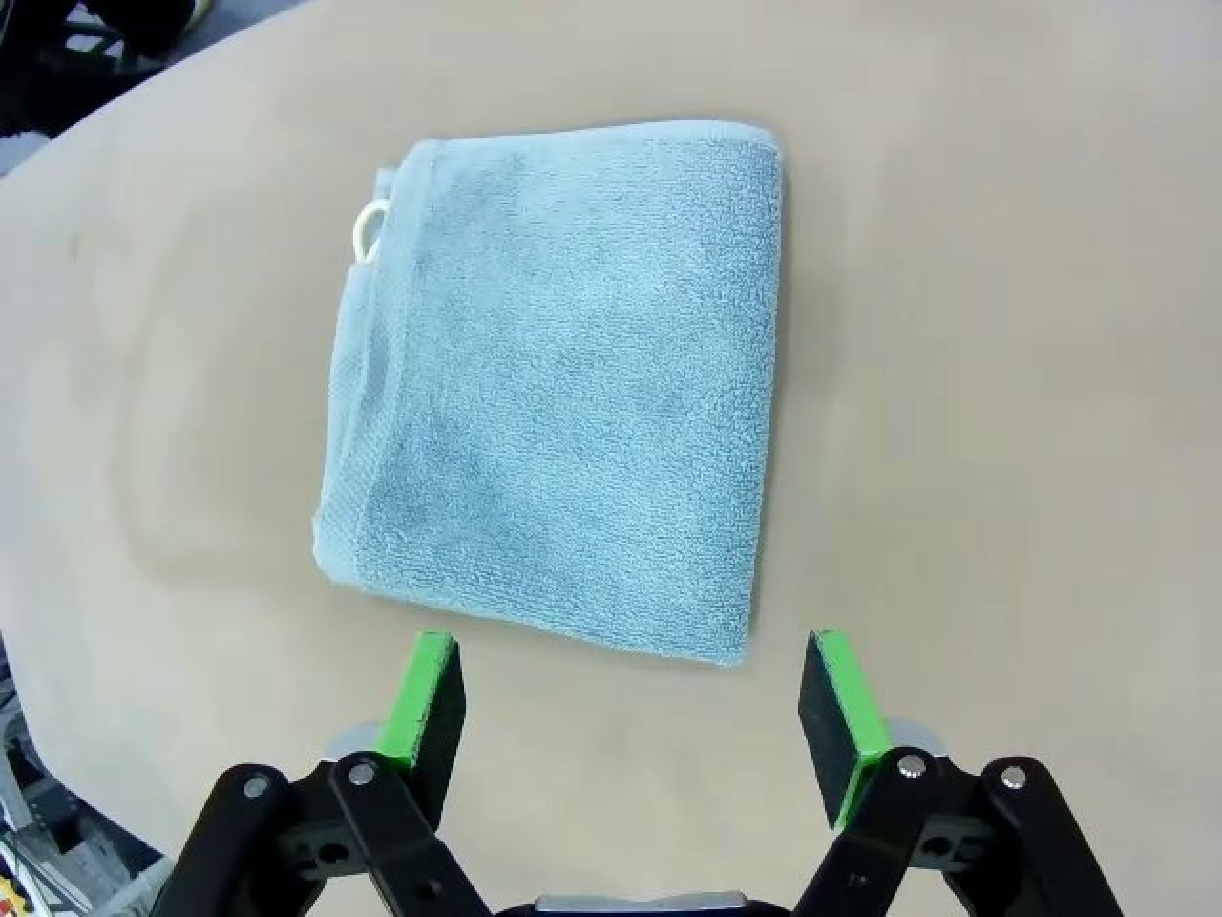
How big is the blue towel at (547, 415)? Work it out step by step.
Actual span: about 20.2 cm
Edges: (526, 621), (578, 131)
Span in pixels = sqrt((578 - 526)^2 + (621 - 131)^2) = 493 px
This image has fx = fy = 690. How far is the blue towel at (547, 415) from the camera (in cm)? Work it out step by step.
Distance = focal length * actual span / span in pixels = 690 * 20.2 / 493 = 28.3 cm
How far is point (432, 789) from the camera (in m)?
0.106
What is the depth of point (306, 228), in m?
0.296
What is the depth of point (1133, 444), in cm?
20.6
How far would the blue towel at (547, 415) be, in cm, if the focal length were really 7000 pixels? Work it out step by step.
Distance = focal length * actual span / span in pixels = 7000 * 20.2 / 493 = 286.8 cm
